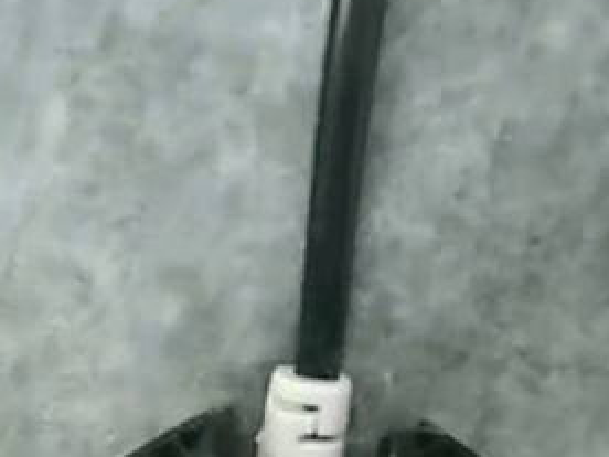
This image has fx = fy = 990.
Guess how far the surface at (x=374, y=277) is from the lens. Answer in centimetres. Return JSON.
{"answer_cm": 11}

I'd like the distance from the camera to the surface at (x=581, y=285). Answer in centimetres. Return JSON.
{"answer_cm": 11}

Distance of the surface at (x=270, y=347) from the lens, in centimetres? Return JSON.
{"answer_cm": 12}

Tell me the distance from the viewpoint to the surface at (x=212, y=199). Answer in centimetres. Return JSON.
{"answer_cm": 11}

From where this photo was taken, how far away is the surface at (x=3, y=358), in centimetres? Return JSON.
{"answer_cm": 12}

